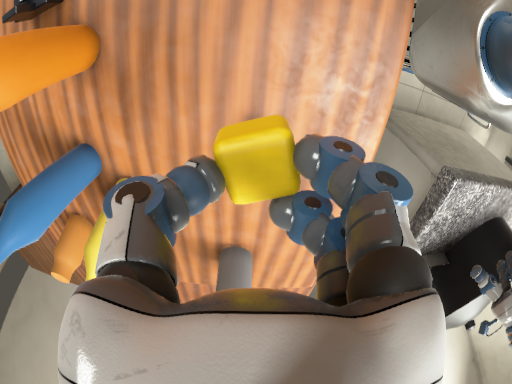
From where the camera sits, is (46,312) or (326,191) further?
(46,312)

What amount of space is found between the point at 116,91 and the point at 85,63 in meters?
0.08

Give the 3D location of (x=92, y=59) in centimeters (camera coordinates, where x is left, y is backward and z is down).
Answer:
(27.4, -25.6, -22.2)

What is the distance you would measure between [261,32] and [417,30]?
0.38 meters

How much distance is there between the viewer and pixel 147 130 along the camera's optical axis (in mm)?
366

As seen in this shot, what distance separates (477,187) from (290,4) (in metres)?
0.76

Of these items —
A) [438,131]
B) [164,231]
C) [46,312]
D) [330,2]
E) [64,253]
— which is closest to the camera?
[164,231]

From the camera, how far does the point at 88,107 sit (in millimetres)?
325

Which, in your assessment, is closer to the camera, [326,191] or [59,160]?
[326,191]

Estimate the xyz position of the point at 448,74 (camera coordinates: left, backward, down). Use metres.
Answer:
(-0.366, -0.269, -0.223)

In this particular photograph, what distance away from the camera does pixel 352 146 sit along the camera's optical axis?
3.55 inches

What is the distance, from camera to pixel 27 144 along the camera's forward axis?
14.04 inches

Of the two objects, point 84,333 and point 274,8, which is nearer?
point 84,333

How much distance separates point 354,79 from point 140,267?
1.239ft

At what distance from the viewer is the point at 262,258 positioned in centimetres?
61.8

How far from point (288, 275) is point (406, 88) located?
1351 mm

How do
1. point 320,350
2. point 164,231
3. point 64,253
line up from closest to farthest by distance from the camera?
point 320,350 < point 164,231 < point 64,253

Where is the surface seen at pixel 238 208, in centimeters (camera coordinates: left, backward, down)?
(3.9, -49.0, 3.6)

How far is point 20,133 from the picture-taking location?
33.4 cm

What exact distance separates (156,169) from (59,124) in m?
0.26

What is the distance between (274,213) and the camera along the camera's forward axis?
0.11 meters

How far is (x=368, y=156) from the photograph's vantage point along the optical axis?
40.1cm

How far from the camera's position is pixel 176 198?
8.4cm
